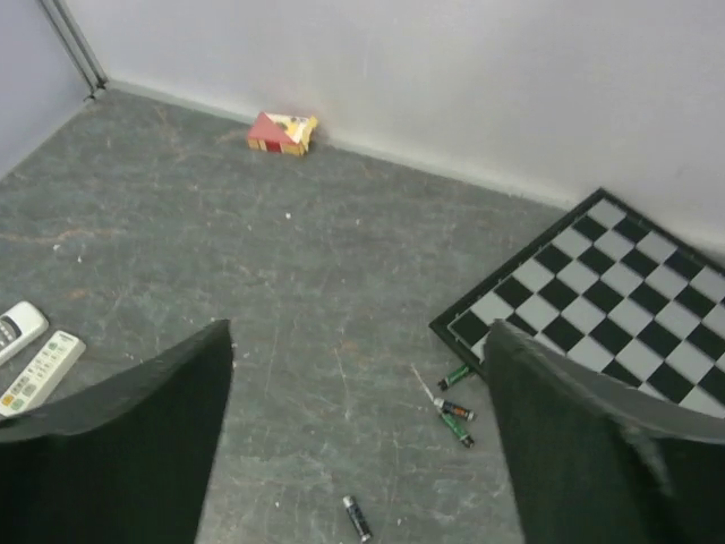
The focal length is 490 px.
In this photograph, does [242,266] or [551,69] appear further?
[242,266]

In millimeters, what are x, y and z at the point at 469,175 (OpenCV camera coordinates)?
(154, -140, 706)

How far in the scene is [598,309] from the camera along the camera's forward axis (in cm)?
54.5

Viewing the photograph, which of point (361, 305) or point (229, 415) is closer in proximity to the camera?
point (229, 415)

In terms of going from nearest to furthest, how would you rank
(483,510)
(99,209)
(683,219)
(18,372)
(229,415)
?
(483,510), (229,415), (18,372), (683,219), (99,209)

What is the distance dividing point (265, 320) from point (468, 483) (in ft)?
0.95

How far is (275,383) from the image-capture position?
54.2 centimetres

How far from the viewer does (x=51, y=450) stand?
6.3 centimetres

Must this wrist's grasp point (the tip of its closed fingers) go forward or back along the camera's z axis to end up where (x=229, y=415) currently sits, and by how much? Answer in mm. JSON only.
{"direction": "forward", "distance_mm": 375}

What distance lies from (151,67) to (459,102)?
552mm

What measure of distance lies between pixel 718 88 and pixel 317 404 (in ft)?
1.73

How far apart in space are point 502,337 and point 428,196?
22.46 inches

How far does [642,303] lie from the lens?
547mm

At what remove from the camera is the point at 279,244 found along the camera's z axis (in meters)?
0.65

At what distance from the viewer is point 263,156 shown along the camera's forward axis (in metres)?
0.75

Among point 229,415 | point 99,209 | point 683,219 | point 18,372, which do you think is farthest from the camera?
point 99,209

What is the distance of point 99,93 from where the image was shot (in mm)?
916

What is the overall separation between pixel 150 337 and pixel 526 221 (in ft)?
1.64

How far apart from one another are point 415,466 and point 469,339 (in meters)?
0.14

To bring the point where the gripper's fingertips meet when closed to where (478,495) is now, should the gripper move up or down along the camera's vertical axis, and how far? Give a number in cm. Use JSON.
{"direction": "down", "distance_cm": 19.7}

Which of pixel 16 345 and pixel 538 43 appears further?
pixel 16 345

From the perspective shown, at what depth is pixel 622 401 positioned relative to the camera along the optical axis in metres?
0.08

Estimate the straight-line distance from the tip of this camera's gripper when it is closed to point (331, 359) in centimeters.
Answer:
41.4

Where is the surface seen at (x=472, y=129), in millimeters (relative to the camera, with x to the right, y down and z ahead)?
(149, -192, 662)

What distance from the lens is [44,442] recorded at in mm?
62

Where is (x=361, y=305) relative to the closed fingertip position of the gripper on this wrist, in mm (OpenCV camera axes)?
(1, 23, 442)

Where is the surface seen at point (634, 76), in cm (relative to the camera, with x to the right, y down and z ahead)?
(29.3, -21.0, 52.2)
